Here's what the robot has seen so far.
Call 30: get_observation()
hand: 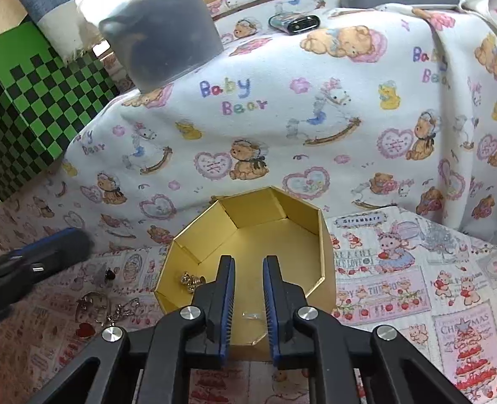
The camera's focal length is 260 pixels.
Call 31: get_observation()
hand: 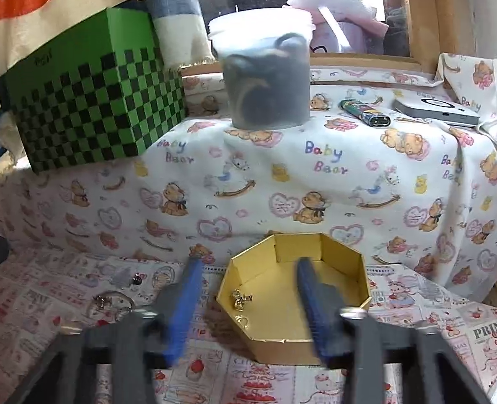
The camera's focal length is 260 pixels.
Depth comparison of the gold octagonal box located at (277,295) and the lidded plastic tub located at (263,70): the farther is the gold octagonal box.
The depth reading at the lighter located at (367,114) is 209 mm.
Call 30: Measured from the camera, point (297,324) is 77 mm away.
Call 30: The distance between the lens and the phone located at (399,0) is 113 mm.
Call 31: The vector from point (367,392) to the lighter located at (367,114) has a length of 223 mm.
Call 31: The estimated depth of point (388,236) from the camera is 237 mm.
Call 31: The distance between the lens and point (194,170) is 231 mm.
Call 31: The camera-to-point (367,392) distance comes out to 44 mm.
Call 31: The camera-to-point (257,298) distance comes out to 236 mm.
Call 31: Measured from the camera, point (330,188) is 217 mm away.
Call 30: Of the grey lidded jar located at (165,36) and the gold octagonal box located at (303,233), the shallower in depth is the grey lidded jar.
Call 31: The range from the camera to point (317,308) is 79 mm.
